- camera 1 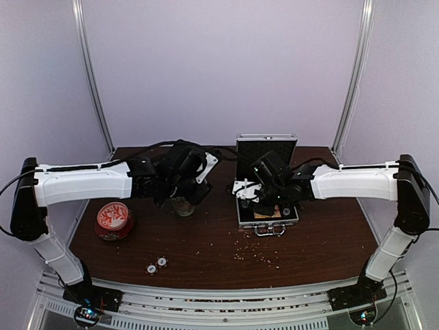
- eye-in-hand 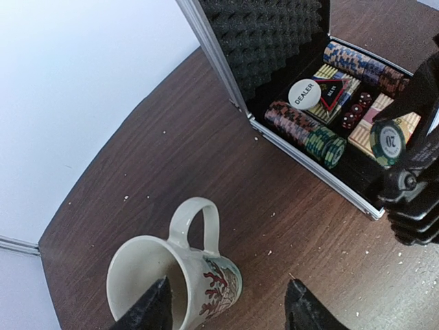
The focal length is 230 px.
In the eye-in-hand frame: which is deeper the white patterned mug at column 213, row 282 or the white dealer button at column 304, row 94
The white dealer button
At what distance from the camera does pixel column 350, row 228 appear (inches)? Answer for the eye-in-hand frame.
Roughly 9.3 inches
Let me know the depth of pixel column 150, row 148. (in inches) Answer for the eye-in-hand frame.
Roughly 16.3 inches
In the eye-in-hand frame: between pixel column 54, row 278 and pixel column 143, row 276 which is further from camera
Pixel column 54, row 278
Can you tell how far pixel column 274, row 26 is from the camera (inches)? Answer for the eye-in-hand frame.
Roughly 9.1 inches
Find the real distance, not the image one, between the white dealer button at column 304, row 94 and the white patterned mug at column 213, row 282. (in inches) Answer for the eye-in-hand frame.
Roughly 9.9 inches
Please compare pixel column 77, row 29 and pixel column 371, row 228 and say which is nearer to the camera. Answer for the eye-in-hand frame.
Pixel column 371, row 228
